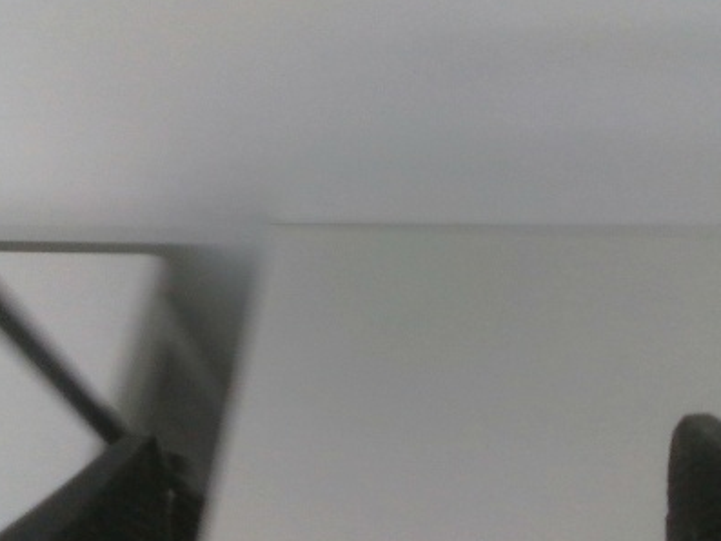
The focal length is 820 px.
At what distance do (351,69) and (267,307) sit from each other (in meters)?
0.213

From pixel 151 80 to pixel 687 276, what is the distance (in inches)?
16.91

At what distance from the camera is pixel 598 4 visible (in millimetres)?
508

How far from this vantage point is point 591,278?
0.645 meters

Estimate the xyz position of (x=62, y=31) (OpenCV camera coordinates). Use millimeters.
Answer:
(-204, -164, 579)

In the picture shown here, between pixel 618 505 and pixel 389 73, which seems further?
pixel 389 73

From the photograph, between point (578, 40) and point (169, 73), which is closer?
point (578, 40)

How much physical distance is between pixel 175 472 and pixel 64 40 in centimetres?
34.2

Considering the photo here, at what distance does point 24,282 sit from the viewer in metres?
0.739

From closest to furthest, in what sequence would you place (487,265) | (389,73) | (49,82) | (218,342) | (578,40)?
(578,40)
(389,73)
(49,82)
(487,265)
(218,342)

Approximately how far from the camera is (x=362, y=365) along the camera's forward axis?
0.631 meters

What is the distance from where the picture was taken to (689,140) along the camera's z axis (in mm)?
583

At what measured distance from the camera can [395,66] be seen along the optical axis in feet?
1.853

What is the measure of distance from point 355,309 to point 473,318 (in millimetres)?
96

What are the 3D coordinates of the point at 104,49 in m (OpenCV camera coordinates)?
(-0.178, -0.154, 0.588)

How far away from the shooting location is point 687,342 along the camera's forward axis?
1.962ft

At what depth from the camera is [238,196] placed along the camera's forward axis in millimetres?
694

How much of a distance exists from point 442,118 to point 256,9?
0.149m

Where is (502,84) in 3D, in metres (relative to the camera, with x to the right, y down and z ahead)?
(0.098, -0.129, 0.566)

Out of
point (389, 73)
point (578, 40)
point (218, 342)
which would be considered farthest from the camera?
point (218, 342)

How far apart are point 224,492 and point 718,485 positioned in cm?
52.2

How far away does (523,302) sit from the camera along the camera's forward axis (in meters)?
0.642
